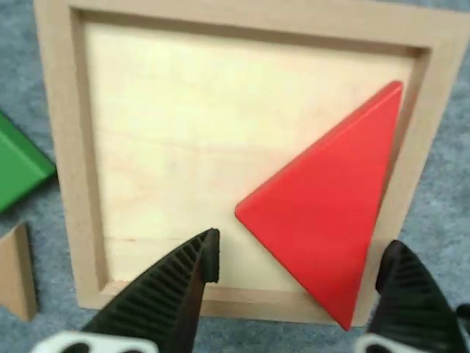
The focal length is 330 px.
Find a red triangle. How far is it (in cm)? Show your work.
Pixel: (312, 213)
Opposite edges: (268, 180), (378, 207)
Size in pixels = √((378 - 268)² + (207 - 180)²) = 113 px
Physical size ≈ 3.8 cm
Depth = focal length · physical size / size in pixels = 330 · 3.8 / 113 = 11.1 cm
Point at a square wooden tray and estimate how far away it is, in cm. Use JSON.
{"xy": [181, 101], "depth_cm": 10.7}
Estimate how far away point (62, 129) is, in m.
0.11
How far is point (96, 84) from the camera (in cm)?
10.5
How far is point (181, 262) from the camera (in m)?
0.10
